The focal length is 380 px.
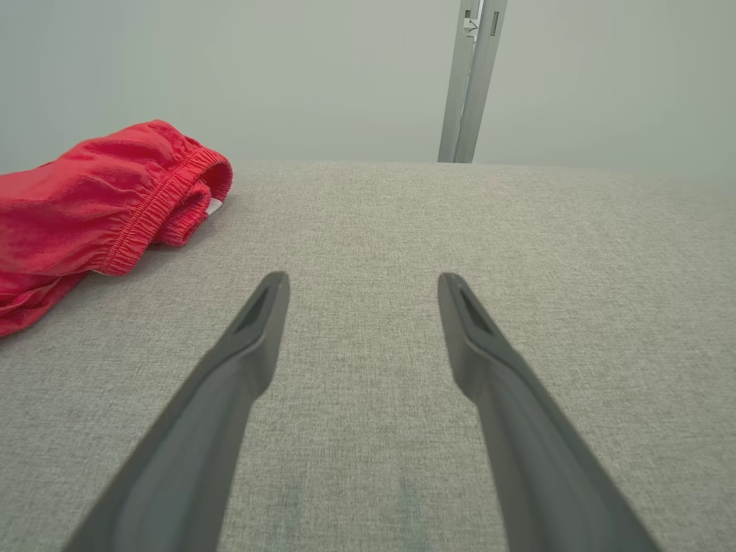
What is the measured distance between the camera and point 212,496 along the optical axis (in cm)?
6.3

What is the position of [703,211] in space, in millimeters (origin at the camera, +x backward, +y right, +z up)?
(-350, 314, 60)

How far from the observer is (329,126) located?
2.279 ft

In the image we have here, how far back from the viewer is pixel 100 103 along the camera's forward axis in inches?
25.45

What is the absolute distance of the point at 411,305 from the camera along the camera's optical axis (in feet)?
0.77

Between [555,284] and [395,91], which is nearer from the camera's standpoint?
[555,284]

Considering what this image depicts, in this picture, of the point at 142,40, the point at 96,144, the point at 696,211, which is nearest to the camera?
the point at 96,144

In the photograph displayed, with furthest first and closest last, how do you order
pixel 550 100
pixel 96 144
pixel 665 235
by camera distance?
pixel 550 100
pixel 665 235
pixel 96 144

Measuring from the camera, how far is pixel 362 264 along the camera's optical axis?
0.26m

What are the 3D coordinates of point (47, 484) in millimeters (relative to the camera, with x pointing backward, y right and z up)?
(-153, -140, -92)

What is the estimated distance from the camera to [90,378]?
0.19m

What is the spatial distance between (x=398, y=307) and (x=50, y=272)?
8.00 inches

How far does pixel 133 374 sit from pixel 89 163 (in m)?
0.13

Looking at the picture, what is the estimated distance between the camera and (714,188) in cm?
40.7

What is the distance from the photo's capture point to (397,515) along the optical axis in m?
0.15

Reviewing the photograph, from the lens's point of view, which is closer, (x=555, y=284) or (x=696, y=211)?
(x=555, y=284)

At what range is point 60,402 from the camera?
0.18 metres

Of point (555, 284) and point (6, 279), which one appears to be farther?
point (555, 284)

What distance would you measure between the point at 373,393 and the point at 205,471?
13.6cm

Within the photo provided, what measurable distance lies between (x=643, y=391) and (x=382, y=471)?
0.14 metres

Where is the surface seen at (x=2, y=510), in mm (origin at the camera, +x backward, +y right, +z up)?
(-145, -155, -100)

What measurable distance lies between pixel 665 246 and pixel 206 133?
2.349 feet

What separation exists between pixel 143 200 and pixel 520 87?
0.67 meters
